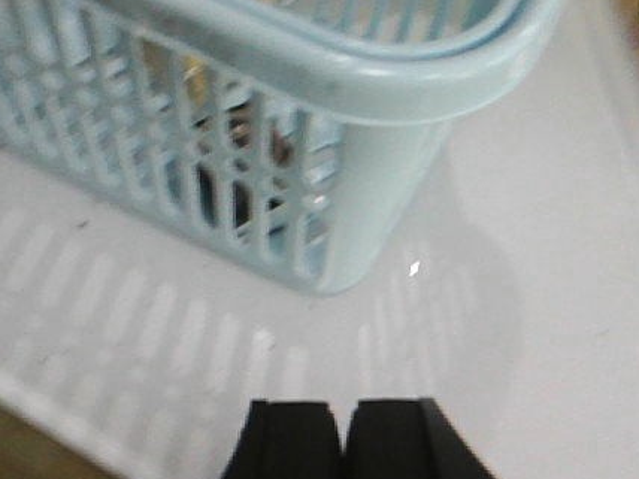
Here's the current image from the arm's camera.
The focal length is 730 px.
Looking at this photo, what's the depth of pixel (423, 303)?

39.5 centimetres

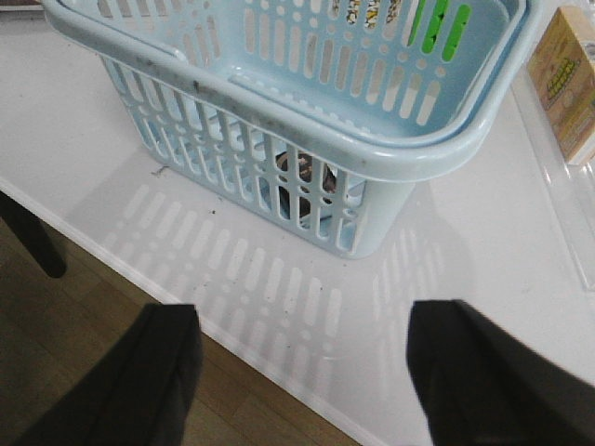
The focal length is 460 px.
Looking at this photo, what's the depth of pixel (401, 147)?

24.1 centimetres

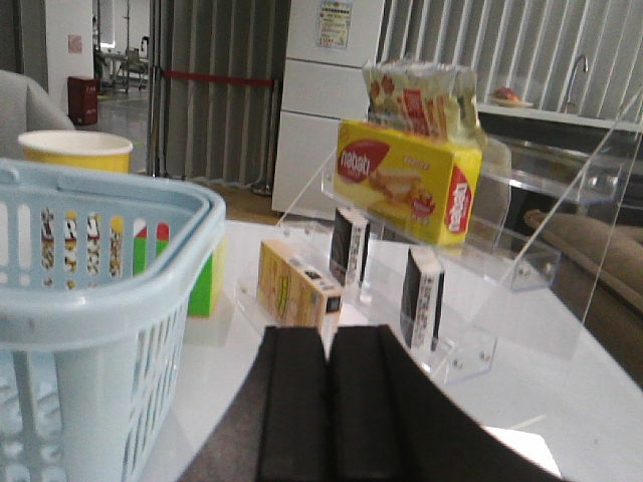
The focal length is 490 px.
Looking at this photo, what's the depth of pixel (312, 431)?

7.9 centimetres

